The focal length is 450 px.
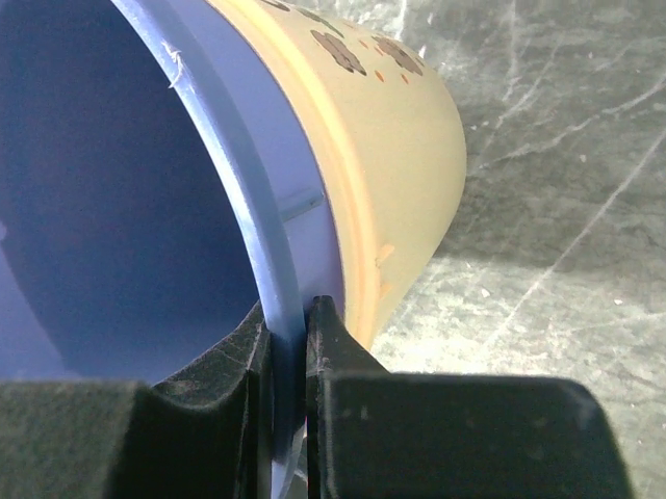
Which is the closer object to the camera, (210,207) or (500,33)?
(210,207)

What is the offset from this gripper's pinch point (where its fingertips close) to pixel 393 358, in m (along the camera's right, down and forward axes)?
(0.073, 0.092, 0.313)

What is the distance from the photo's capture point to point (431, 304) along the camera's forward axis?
1.418 feet

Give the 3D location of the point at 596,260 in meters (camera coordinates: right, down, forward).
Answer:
(0.195, 0.008, 0.339)

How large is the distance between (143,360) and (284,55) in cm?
18.5

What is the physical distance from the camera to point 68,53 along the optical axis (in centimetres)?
21.5

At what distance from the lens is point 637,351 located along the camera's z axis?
0.324m

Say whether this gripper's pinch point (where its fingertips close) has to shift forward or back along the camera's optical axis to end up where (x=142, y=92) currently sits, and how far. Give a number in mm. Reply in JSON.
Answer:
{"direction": "forward", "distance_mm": 86}

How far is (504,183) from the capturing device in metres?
0.383

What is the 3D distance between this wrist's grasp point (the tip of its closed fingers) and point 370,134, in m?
0.066

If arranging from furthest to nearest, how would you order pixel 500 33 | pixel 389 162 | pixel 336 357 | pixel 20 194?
pixel 500 33
pixel 20 194
pixel 389 162
pixel 336 357

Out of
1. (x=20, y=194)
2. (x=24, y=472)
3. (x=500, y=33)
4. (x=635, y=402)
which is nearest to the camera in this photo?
(x=24, y=472)

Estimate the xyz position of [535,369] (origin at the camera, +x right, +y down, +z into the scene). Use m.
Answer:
(0.163, 0.097, 0.370)

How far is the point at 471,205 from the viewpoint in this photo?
40.4 centimetres

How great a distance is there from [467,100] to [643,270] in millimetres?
195

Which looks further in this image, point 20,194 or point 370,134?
point 20,194

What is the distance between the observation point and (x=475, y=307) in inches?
15.89

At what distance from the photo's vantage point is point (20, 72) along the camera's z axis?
215 millimetres

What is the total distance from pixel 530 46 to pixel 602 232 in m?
0.159

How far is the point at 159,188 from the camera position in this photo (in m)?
0.257

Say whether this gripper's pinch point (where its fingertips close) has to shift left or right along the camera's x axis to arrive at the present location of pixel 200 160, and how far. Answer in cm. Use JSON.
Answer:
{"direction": "left", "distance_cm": 6.4}

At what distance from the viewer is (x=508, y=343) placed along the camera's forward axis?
0.385 metres

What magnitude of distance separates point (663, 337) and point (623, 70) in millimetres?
189

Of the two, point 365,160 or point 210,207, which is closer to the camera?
point 365,160

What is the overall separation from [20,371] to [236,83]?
220 millimetres

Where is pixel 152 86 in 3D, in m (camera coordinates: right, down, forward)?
(-0.096, -0.087, 0.235)

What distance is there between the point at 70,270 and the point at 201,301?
0.260 ft
